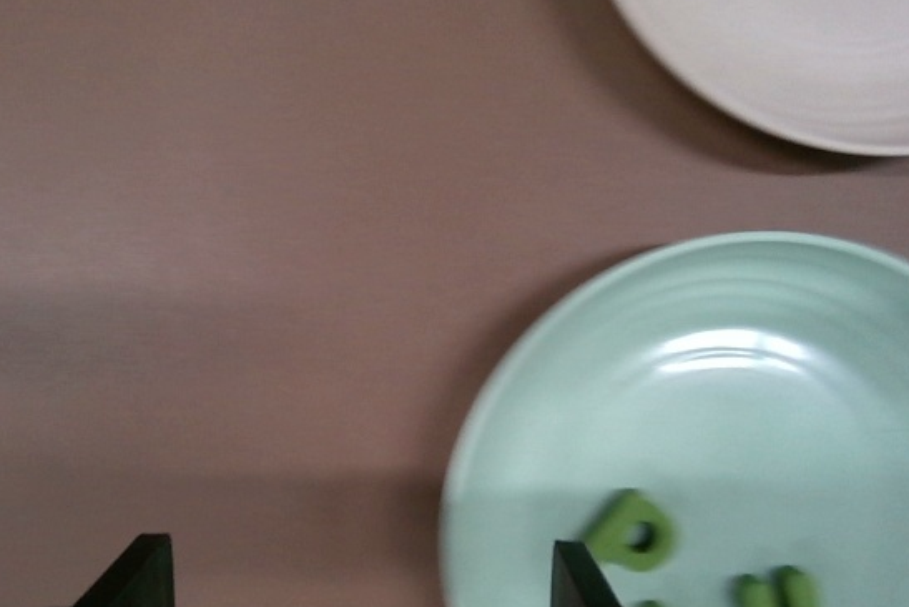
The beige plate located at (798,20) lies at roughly 217 mm from the camera.
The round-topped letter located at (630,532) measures 26 mm across.
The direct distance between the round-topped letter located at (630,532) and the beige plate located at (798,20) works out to 184 mm.
